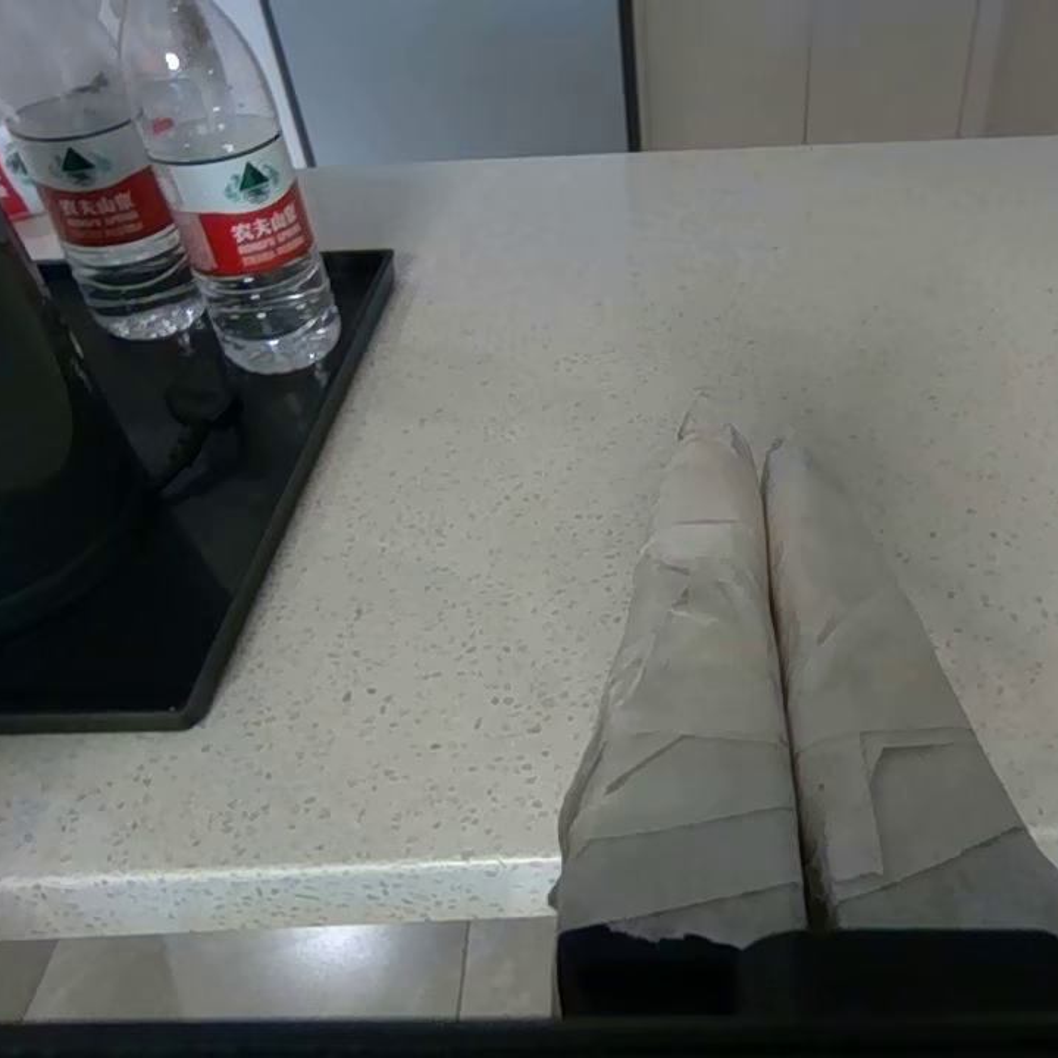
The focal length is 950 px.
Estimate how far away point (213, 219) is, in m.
0.458
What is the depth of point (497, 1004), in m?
1.082
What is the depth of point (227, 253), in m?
0.468
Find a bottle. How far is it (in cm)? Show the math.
Pixel: (191, 71)
Edge pixels: (168, 199), (290, 161)
Span in pixels = √((290 − 168)² + (199 − 161)²) = 128 px
Actual span ≈ 6.1 cm
Distance from the camera = focal length × actual span / span in pixels = 950 × 6.1 / 128 = 45.3 cm
